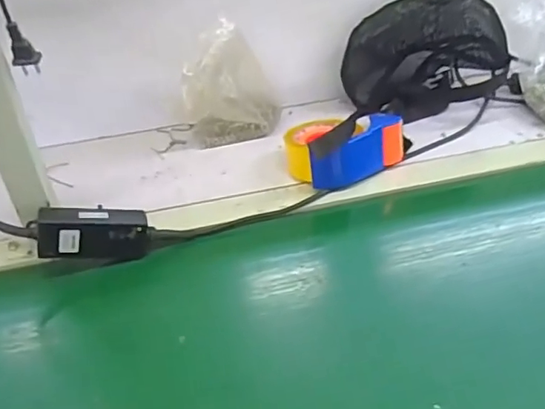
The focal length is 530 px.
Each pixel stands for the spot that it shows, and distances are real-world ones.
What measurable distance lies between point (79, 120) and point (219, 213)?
31.7 centimetres

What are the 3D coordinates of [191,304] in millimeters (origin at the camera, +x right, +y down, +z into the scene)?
(-107, 133, 698)

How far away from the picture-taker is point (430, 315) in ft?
2.295

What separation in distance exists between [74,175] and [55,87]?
142 millimetres

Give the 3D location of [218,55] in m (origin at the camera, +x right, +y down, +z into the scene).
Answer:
(-0.077, -0.211, 0.754)

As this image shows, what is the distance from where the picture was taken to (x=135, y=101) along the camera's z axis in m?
0.881

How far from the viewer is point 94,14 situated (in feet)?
2.653

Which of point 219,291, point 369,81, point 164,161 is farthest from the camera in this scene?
point 369,81

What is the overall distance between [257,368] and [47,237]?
0.323 metres

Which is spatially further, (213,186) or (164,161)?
(164,161)

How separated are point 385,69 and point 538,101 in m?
0.237

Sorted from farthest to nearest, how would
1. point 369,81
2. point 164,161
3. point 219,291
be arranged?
point 369,81 → point 164,161 → point 219,291

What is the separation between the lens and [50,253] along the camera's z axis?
0.572 metres

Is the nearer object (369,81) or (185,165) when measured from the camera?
(185,165)

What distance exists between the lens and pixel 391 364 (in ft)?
2.335

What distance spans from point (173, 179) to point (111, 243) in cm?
17.6

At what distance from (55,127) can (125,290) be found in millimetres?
303

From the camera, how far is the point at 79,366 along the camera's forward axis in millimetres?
613

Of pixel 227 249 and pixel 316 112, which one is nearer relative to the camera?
pixel 227 249

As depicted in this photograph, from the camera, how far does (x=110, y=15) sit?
82.4 centimetres

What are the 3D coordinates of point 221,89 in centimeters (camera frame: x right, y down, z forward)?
(-7.4, -16.6, 76.6)

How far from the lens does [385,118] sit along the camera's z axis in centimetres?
71.6

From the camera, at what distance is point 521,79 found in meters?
0.863
